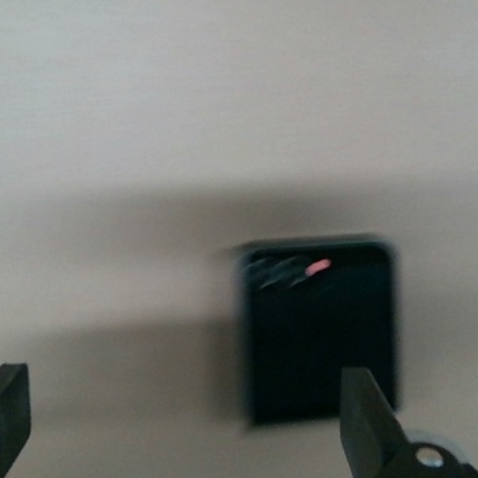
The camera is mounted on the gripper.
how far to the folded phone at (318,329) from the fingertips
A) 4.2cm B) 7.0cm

B

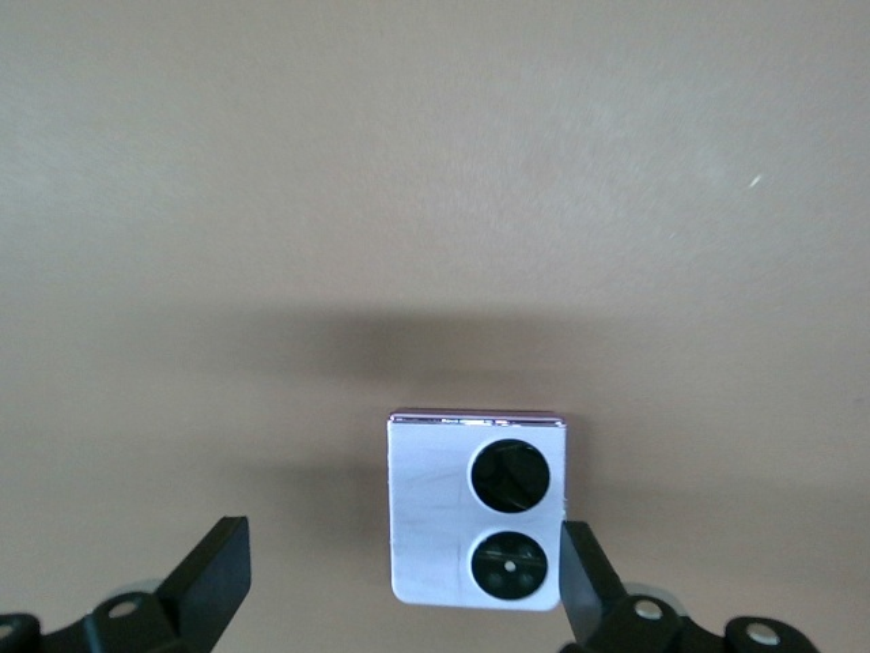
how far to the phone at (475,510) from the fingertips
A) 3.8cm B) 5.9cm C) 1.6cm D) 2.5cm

B

